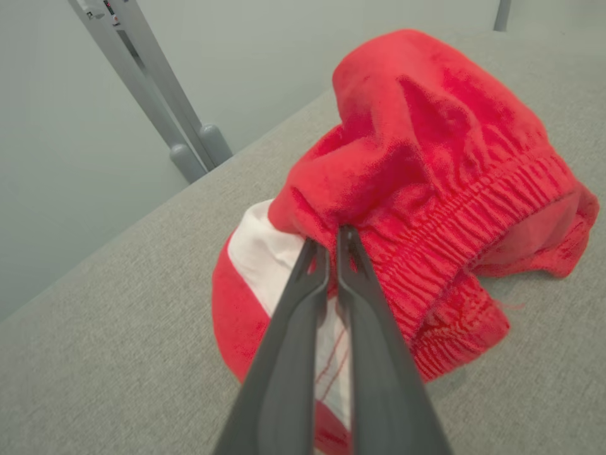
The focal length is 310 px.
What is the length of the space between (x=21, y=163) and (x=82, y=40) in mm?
199

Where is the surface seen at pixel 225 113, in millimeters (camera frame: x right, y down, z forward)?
(-159, -236, 640)

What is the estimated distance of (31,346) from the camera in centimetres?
25.7

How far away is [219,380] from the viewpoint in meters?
0.202

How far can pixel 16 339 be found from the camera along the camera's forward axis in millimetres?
268

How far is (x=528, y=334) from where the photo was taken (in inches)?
7.11

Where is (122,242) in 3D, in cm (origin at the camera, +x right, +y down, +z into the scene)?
(-18.0, 1.5, 31.8)

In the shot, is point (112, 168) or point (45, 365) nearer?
point (45, 365)

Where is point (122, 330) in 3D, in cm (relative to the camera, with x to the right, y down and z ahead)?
(-13.7, 7.8, 24.1)

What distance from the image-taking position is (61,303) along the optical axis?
28.4cm

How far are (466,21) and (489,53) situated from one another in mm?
648

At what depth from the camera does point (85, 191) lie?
535mm

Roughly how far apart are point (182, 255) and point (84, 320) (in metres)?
0.091

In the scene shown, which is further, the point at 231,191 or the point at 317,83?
the point at 317,83

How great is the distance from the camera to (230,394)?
19.5 centimetres

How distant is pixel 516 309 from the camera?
189 millimetres

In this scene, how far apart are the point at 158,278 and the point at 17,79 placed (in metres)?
0.377

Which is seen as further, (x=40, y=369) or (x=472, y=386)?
(x=40, y=369)

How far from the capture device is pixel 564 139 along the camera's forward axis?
0.267 meters

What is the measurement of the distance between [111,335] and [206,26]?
0.515 m

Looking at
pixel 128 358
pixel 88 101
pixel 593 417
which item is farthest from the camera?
pixel 88 101

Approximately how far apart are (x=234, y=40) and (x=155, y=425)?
0.602 m

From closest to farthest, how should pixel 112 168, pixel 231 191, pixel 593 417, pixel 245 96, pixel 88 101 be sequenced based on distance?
pixel 593 417
pixel 231 191
pixel 88 101
pixel 112 168
pixel 245 96
